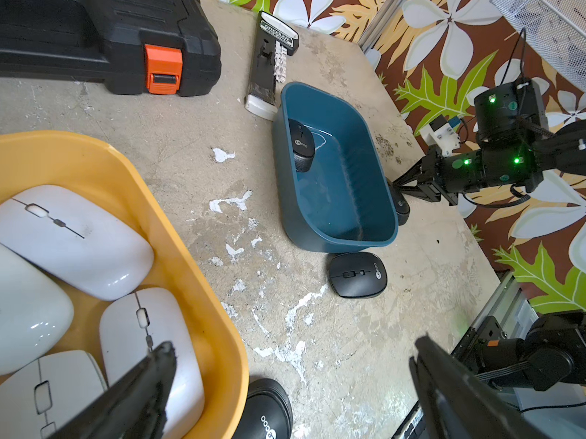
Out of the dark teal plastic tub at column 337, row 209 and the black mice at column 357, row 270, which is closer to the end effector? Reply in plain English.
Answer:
I'd say the black mice.
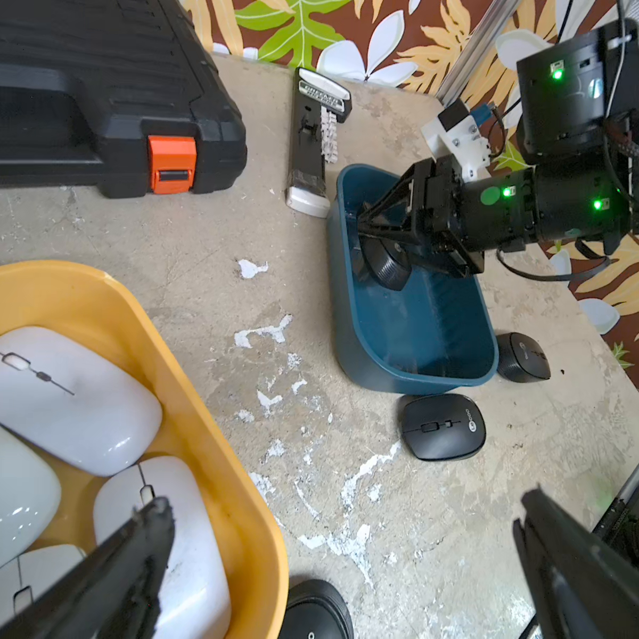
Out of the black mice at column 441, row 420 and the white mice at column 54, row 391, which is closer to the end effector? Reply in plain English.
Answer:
I'd say the white mice.
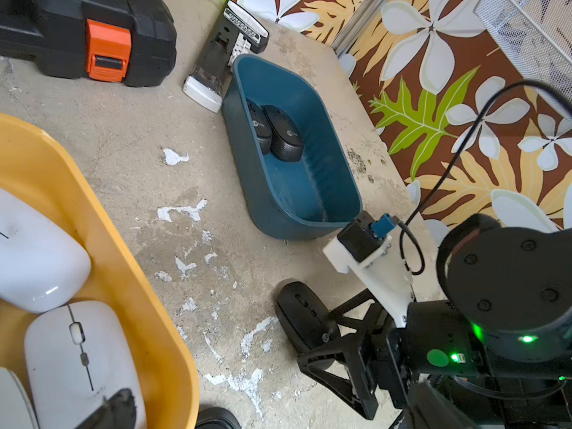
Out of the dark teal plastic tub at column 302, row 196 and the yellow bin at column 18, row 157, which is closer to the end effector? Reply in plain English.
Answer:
I'd say the yellow bin.
